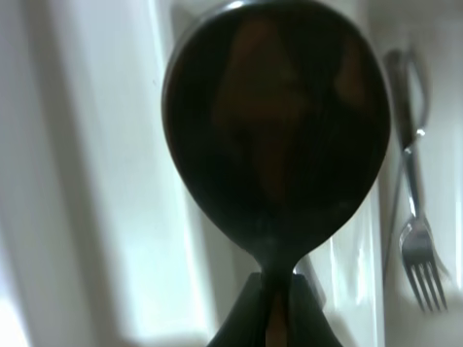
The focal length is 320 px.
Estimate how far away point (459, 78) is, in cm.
22.1
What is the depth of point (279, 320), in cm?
8.3
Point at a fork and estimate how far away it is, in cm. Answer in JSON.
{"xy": [418, 254], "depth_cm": 24.3}
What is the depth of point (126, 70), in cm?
20.2
